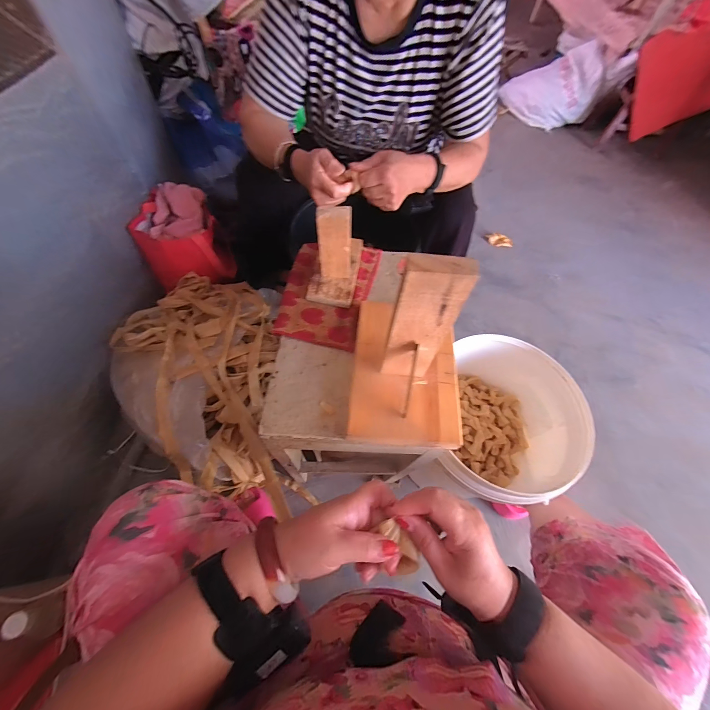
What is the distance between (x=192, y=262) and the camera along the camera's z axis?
76.2 centimetres

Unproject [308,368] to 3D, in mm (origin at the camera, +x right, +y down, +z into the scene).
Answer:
(-67, 20, 433)

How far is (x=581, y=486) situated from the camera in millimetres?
813

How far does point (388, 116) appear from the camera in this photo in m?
0.598

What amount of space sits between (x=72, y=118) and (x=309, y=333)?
64.2 centimetres

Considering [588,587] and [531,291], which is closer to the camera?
[588,587]

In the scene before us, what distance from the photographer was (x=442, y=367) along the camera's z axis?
41.8 centimetres

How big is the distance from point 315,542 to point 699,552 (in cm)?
104.4

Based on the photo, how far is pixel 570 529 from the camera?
1.562 ft

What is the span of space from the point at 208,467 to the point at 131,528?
313 millimetres

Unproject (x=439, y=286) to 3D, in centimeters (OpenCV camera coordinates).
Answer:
(7.1, -5.7, 25.4)

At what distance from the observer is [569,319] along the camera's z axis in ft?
3.397

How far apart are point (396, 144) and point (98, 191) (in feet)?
2.096

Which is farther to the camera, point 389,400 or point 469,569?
point 389,400

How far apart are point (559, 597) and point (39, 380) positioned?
92.1 cm

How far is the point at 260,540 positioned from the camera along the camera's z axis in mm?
272

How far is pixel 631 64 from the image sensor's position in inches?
53.51

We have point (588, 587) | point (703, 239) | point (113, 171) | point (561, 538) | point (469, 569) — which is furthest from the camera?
point (703, 239)

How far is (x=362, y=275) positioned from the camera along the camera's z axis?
52.4 cm

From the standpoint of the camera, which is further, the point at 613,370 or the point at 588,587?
the point at 613,370

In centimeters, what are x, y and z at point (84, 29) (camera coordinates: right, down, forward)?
(-52.8, -63.6, 59.1)

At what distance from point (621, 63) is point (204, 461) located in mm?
2317

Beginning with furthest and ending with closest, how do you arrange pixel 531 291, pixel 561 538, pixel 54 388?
pixel 531 291
pixel 54 388
pixel 561 538
